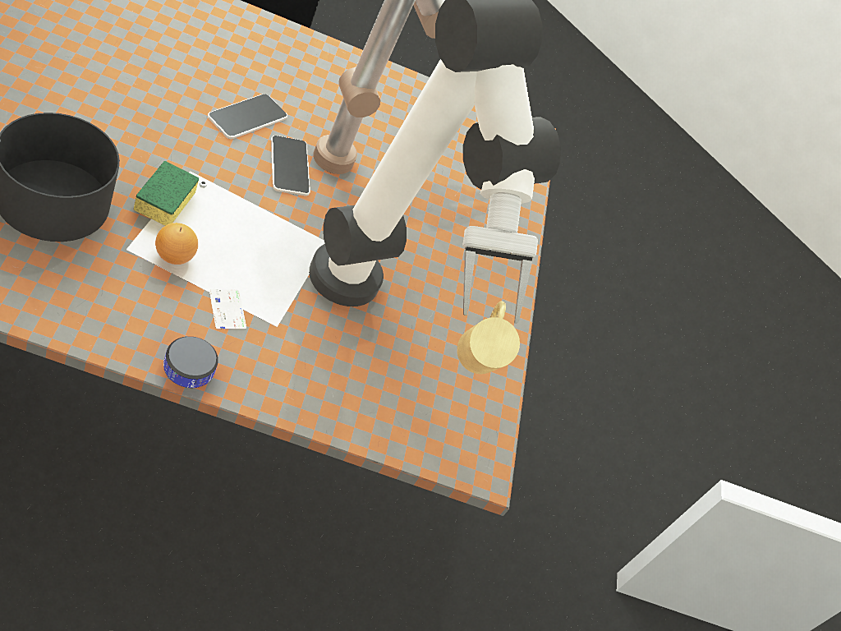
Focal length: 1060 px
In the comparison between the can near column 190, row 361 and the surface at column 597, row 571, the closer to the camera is the can near column 190, row 361.
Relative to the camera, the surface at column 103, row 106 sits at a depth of 2.05 m.
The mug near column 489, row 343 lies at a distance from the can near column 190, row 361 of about 0.51 m.
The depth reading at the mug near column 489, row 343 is 1.55 m.
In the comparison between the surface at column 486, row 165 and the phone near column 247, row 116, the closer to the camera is the surface at column 486, row 165.
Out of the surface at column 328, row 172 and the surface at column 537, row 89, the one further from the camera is the surface at column 537, row 89.
